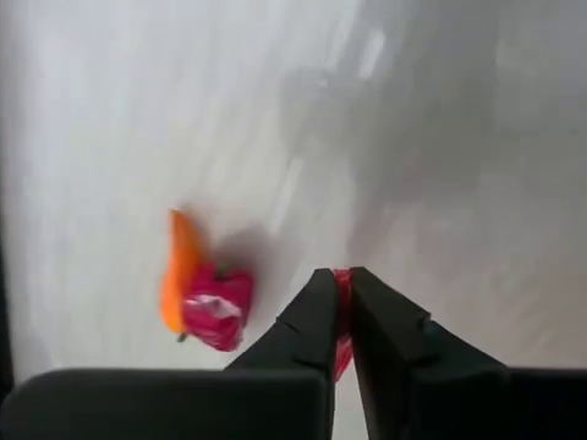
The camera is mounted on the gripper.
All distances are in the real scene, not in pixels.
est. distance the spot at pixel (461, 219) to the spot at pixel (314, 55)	67 millimeters
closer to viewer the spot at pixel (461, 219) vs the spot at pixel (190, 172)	The spot at pixel (461, 219)
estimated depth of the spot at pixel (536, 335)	133 millimeters
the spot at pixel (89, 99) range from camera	143 millimeters
